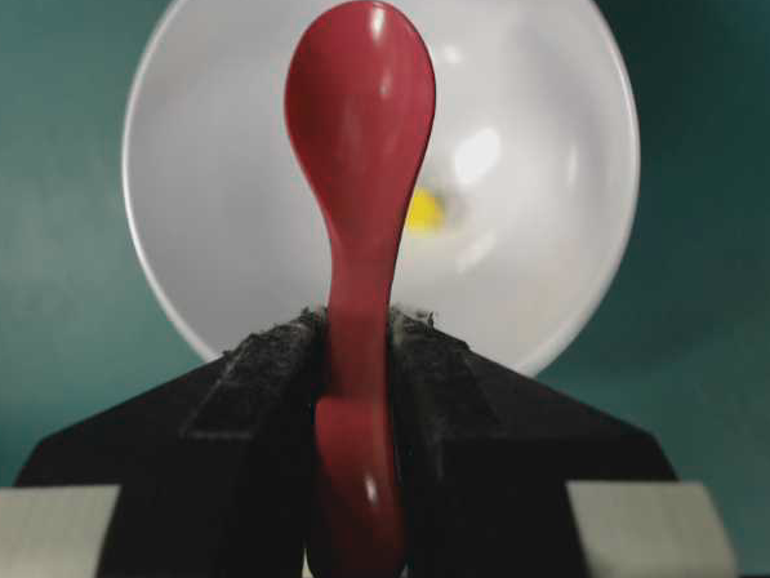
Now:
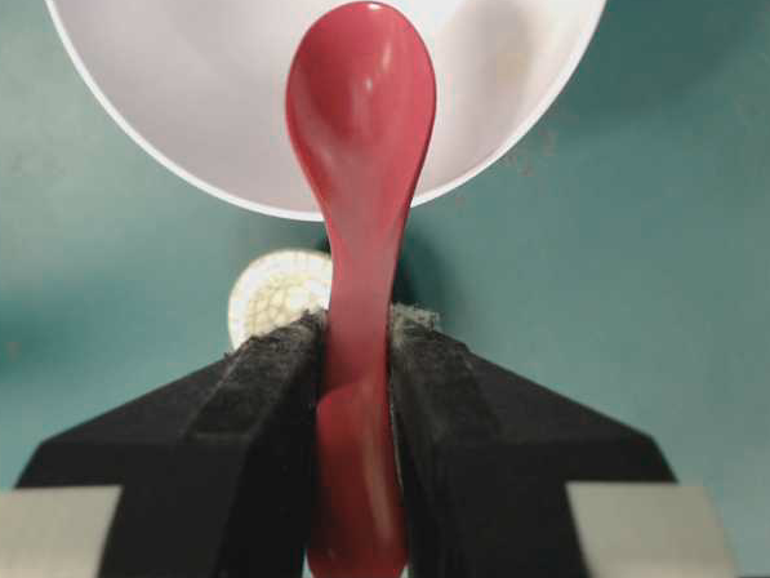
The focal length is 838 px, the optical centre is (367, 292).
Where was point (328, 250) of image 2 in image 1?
hidden
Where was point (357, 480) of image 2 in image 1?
moved
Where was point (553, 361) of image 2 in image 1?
out of view
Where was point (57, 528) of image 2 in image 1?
on the gripper
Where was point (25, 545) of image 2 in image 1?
on the gripper
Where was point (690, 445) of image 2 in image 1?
out of view
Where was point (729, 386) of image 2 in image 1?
out of view
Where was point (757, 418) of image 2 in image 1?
out of view
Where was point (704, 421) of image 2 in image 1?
out of view
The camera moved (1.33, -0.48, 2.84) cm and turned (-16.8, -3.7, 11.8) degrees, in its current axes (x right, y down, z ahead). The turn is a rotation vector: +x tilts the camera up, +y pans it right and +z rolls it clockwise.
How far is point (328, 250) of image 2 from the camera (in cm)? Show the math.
In image 1: hidden, so can't triangulate
Depth ≈ 30.8 cm
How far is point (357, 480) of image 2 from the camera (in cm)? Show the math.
In image 1: it moved, so can't triangulate
Depth ≈ 14.1 cm
